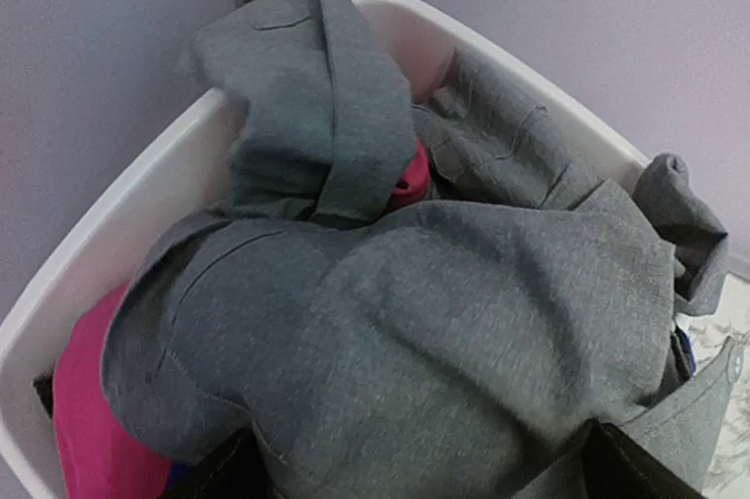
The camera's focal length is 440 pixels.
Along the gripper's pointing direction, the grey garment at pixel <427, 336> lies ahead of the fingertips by 0.011m.
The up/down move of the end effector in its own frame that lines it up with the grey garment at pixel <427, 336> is 0.028m up.
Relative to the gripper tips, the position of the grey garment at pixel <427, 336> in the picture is higher.
